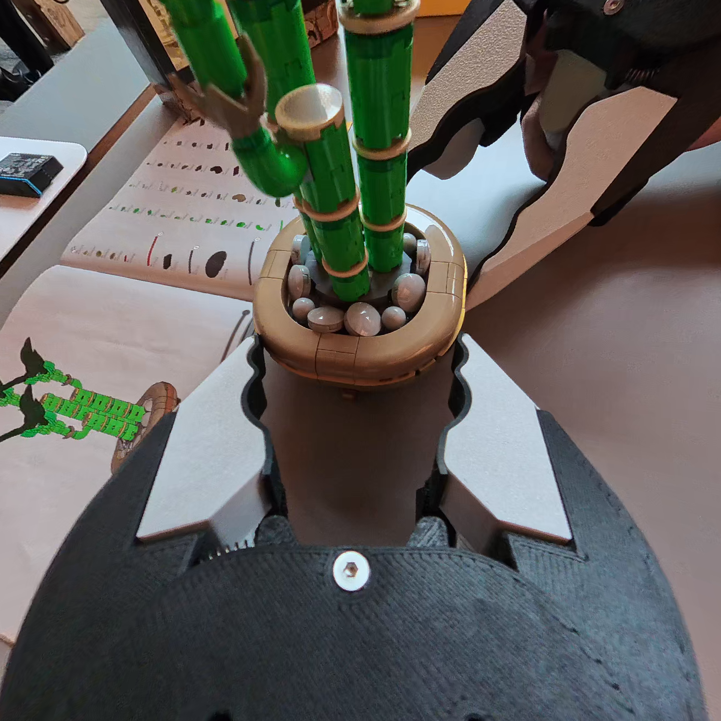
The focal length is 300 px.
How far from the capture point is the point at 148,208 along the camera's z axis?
246mm

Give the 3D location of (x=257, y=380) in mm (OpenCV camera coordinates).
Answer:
(-35, 7, 102)

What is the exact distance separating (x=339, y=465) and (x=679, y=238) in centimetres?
24.4

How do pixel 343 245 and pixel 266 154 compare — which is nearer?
pixel 266 154

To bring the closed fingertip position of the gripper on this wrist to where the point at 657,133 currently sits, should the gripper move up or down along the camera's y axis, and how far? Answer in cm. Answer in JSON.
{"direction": "up", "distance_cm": 6.7}

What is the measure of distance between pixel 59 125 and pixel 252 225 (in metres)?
0.285

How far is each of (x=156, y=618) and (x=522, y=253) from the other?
0.516ft

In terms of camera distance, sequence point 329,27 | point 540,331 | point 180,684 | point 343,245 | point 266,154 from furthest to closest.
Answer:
1. point 329,27
2. point 540,331
3. point 343,245
4. point 266,154
5. point 180,684

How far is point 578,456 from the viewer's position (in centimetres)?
7.4

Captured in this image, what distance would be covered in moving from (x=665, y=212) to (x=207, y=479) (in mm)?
287

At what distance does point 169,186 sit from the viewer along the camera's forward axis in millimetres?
256

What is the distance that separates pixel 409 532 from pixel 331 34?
18.24 inches

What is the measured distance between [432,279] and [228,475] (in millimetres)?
107

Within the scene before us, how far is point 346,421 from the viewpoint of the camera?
163mm

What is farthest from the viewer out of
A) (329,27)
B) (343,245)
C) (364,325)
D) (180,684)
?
(329,27)

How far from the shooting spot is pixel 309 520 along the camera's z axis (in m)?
0.147

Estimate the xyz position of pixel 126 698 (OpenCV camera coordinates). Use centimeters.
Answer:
(-3.0, 4.3, 3.8)

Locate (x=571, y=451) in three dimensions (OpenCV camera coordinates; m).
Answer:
(0.052, 0.023, 0.075)

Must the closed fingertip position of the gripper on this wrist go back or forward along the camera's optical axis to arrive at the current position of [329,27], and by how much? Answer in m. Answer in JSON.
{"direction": "forward", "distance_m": 0.161}

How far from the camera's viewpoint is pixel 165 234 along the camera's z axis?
0.747 ft

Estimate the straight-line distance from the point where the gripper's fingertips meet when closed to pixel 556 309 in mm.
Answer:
117

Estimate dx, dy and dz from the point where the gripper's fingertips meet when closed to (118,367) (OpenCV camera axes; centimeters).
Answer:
(-15.1, 1.9, 3.6)

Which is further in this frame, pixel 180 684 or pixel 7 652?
pixel 7 652

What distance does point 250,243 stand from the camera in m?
0.213

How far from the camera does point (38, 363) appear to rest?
19.8 centimetres

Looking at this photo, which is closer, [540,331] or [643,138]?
[643,138]

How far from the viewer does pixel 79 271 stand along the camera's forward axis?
8.88 inches
